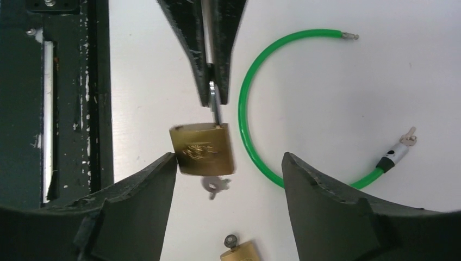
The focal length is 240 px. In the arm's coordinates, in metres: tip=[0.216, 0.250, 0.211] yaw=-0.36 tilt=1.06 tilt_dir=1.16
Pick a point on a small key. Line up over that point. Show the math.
Small key: pixel (215, 185)
Where the gripper would land: (229, 157)
Error right in the picture: about 0.000 m
Error up in the picture: about -0.030 m
Picture right, in the arm's axes = (cos(yaw), sin(yaw)) = (cos(-0.36), sin(-0.36)) = (0.936, -0.352)
Picture up, in the arm's axes = (-sin(yaw), cos(yaw)) = (0.352, 0.936)
Move = error right * picture right + error up * picture up = 0.000 * (0.936, -0.352) + (-0.030) * (0.352, 0.936) = (-0.011, -0.028) m
Target = tip + move = (0.216, 0.250) + (-0.011, -0.028) = (0.205, 0.222) m
Length of the move = sqrt((-0.011)^2 + (-0.028)^2) = 0.030 m
Lined up to begin with (within 0.02 m)? 0.030 >= 0.02, so no
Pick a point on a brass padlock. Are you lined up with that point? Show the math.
Brass padlock: pixel (244, 250)
Where the gripper would land: (229, 157)
Error right in the picture: about 0.040 m
Error up in the picture: about -0.118 m
Picture right, in the arm's axes = (cos(yaw), sin(yaw)) = (cos(-0.36), sin(-0.36)) = (0.936, -0.352)
Picture up, in the arm's axes = (-sin(yaw), cos(yaw)) = (0.352, 0.936)
Move = error right * picture right + error up * picture up = 0.040 * (0.936, -0.352) + (-0.118) * (0.352, 0.936) = (-0.004, -0.125) m
Target = tip + move = (0.216, 0.250) + (-0.004, -0.125) = (0.212, 0.125) m
Length of the move = sqrt((-0.004)^2 + (-0.125)^2) = 0.125 m
Lined up (within 0.02 m)? 0.125 >= 0.02, so no
